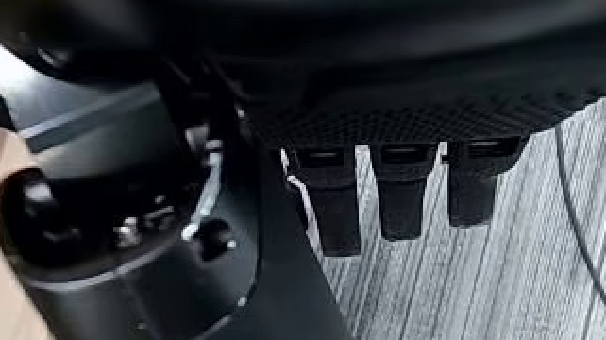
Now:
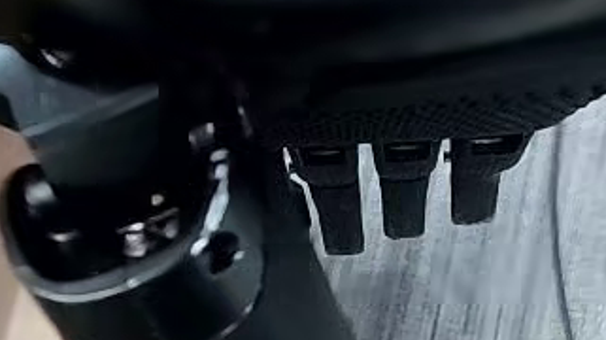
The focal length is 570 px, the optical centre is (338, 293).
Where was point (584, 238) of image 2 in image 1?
[550, 250]
